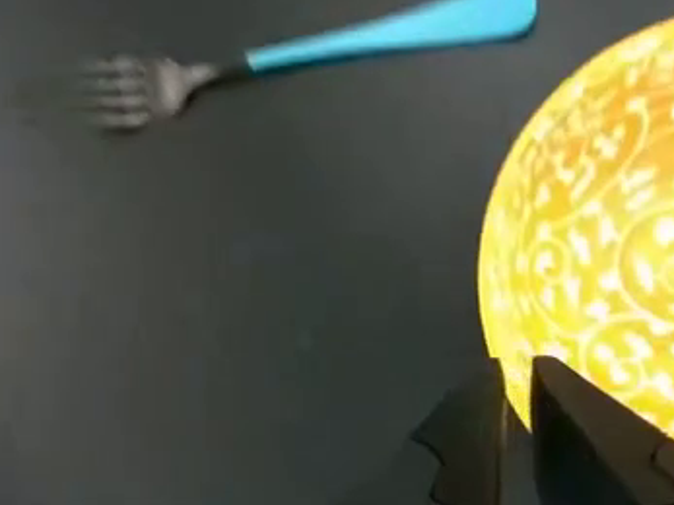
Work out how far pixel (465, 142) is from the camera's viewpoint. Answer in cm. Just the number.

20.6

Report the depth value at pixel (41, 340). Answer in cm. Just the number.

25.5

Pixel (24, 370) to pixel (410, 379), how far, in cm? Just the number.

14.7

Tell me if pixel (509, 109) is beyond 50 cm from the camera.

no

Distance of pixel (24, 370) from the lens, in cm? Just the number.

25.7

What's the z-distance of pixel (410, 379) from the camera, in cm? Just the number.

21.2

